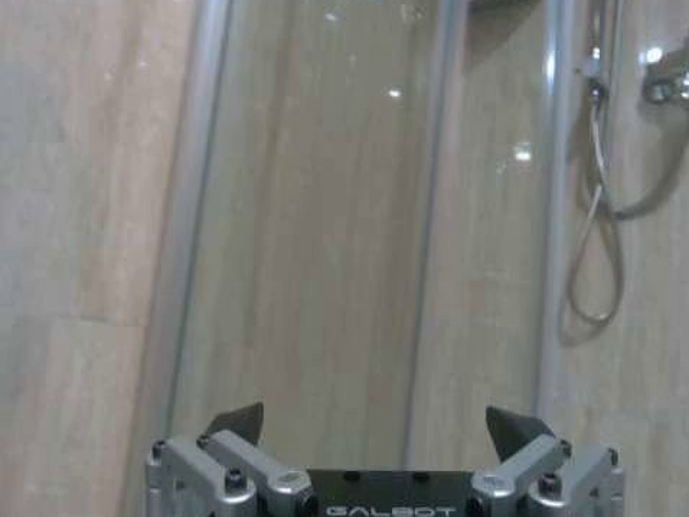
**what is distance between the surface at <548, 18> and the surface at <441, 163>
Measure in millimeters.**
147 millimeters

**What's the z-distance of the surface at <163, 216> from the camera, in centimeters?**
67.2 centimeters

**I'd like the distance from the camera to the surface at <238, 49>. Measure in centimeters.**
69.1 centimeters

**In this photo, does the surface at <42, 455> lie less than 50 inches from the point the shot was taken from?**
Yes

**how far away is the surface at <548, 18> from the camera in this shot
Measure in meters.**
0.456 meters

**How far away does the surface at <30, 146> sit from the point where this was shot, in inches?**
21.4 inches

